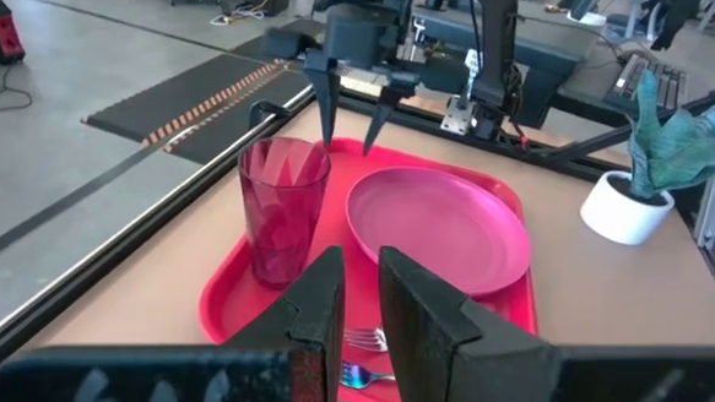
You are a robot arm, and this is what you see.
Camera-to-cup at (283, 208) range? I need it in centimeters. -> 38.6 centimetres.
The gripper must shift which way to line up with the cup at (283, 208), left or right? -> Left.
